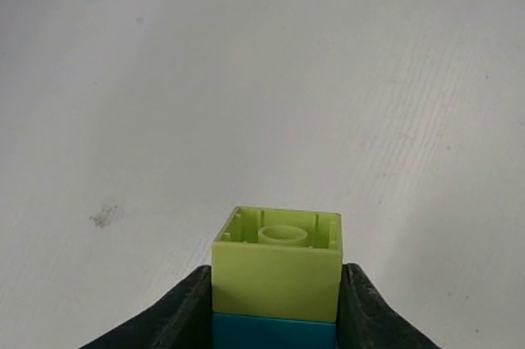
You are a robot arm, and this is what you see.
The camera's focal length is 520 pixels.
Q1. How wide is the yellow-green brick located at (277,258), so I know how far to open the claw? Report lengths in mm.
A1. 31 mm

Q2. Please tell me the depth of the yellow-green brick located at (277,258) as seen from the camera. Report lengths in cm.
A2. 12.3 cm

